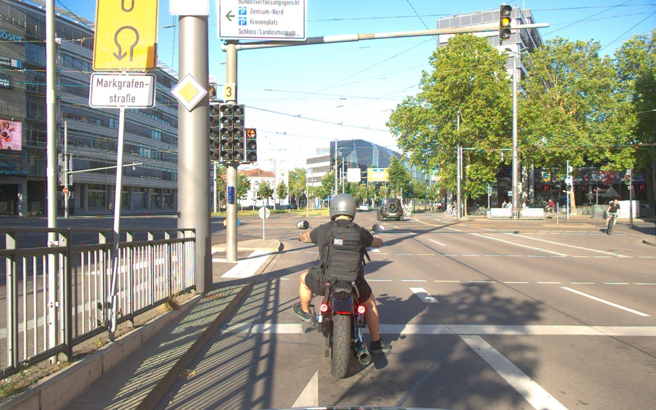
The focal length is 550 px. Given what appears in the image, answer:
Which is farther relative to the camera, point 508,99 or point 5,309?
point 508,99

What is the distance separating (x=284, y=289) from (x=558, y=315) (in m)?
4.51

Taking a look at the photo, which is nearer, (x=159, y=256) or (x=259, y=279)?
(x=159, y=256)

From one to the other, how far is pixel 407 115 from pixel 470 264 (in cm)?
5128

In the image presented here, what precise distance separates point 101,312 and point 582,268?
39.5ft

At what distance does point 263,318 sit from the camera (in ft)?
24.3

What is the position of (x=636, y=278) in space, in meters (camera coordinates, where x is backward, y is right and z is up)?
(-11.76, 6.45, -1.57)

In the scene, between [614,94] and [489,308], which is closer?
[489,308]

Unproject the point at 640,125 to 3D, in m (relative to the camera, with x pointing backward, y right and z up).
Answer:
(-47.99, 26.71, 6.32)

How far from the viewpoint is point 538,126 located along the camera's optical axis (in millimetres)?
60378

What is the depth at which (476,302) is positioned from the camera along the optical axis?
8750 millimetres

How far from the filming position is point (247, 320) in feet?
23.7

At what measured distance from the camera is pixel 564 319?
750cm

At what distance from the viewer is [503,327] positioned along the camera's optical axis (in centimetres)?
691

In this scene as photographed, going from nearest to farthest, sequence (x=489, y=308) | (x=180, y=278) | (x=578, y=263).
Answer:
(x=180, y=278) < (x=489, y=308) < (x=578, y=263)

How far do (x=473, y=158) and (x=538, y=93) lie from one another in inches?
399

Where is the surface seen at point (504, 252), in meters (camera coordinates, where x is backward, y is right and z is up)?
(-17.70, 5.48, -1.56)

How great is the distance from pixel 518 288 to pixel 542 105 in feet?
187

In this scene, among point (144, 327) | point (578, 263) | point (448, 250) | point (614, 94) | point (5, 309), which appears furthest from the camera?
point (614, 94)

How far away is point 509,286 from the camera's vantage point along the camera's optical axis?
10.5m

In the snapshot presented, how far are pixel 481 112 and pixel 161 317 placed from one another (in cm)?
6297

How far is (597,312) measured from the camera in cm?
806

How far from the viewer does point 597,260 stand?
15748 mm
